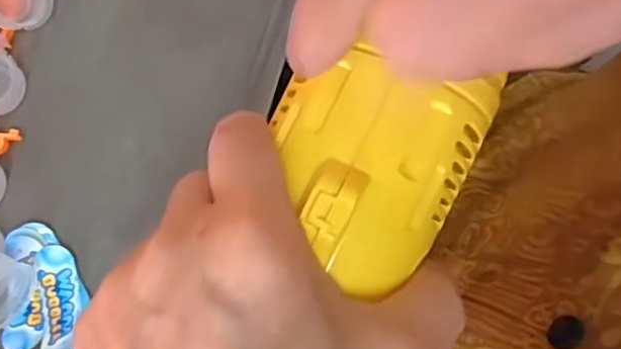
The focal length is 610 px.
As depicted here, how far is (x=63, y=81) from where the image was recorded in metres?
0.269

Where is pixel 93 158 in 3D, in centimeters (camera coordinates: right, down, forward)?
(-9.8, -0.7, 26.7)

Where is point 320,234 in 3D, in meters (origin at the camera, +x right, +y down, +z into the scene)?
(0.002, 0.014, 0.147)

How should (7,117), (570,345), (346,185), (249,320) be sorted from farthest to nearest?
1. (7,117)
2. (570,345)
3. (346,185)
4. (249,320)

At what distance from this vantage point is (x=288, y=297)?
0.128 meters

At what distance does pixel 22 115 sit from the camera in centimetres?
26.4

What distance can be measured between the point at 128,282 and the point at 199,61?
16.2cm

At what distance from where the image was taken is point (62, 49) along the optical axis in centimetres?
27.1

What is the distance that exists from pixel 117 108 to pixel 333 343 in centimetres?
17.9

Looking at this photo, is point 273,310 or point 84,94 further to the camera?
point 84,94

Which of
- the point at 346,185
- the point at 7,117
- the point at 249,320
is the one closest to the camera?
the point at 249,320

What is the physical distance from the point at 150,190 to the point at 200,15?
8.4 cm

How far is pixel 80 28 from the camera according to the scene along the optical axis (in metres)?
0.274

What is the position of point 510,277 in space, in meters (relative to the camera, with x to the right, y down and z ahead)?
(0.080, 0.042, 0.256)

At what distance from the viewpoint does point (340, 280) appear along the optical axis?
6.15 inches

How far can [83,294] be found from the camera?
0.247 meters

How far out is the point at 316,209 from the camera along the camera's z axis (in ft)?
0.485

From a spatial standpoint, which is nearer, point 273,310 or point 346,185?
point 273,310

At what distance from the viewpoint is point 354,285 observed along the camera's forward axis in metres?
0.157

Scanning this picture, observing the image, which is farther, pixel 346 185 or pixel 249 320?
pixel 346 185

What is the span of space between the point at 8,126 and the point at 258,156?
0.167m

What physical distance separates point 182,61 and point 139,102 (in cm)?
2.8

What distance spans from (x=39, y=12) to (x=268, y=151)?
0.572ft
